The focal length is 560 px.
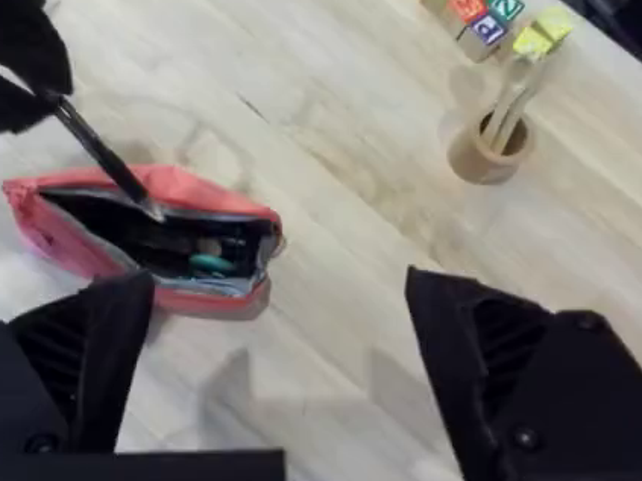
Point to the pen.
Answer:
(102, 158)

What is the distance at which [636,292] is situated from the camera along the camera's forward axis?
0.552 m

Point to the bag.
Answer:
(182, 295)

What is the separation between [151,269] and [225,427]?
0.150 meters

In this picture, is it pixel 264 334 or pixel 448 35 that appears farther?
pixel 448 35

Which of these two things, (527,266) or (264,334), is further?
(527,266)

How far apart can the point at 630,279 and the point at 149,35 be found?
52.2 centimetres

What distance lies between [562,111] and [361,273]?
269 mm

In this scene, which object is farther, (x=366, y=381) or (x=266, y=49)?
(x=266, y=49)

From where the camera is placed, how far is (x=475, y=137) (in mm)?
501

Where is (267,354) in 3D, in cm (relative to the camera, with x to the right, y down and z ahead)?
(-4.7, 10.1, 49.0)

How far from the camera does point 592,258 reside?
0.553m

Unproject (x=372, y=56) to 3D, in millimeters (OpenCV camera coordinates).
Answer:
(51, -185, 567)

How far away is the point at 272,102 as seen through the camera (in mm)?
541

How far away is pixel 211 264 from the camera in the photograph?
18.29 inches

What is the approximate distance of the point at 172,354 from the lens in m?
0.478

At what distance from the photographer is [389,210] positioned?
53.4cm

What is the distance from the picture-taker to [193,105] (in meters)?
0.529

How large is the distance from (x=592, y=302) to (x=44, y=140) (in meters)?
0.536
